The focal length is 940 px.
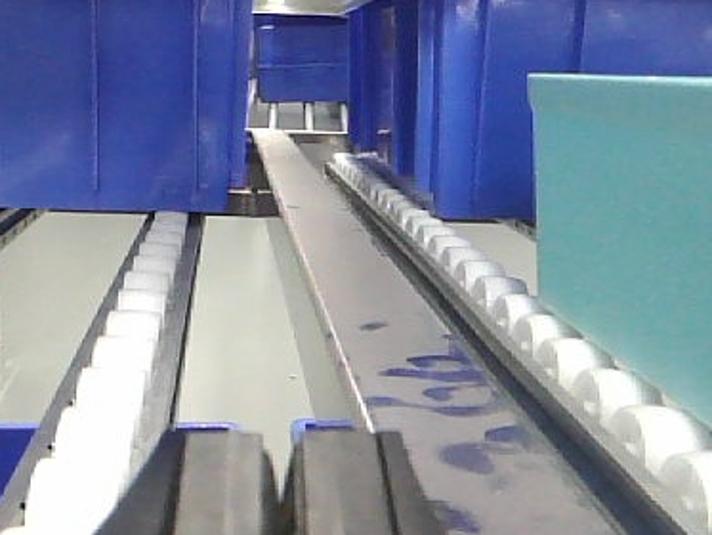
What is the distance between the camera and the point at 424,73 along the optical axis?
24.34 inches

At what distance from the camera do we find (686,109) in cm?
28.6

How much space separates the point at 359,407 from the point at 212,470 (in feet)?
0.723

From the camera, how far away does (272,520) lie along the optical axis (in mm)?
93

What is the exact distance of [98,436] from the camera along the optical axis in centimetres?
28.8

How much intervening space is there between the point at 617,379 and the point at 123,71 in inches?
15.62

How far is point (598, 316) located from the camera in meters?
0.352

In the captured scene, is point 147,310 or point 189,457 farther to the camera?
point 147,310

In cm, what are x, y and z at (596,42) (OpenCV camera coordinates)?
(15.3, -14.5, 62.2)

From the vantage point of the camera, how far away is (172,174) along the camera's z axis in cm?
63.3

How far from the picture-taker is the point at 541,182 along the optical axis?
0.417 meters

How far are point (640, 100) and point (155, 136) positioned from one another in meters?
0.374

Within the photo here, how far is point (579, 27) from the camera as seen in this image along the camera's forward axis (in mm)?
626

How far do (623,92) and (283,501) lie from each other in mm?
267

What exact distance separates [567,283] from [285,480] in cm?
29.0

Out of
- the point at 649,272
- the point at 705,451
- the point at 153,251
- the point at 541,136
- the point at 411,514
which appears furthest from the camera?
the point at 153,251

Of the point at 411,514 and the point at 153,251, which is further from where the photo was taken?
the point at 153,251

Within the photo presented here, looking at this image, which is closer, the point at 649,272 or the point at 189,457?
the point at 189,457

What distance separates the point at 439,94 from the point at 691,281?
1.171ft

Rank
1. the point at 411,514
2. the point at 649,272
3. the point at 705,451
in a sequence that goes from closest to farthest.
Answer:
1. the point at 411,514
2. the point at 705,451
3. the point at 649,272

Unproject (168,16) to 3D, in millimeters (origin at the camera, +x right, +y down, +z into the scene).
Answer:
(-123, -166, 608)

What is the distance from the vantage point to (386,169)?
719 mm

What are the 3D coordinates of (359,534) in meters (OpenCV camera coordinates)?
(0.000, 0.025, 0.091)
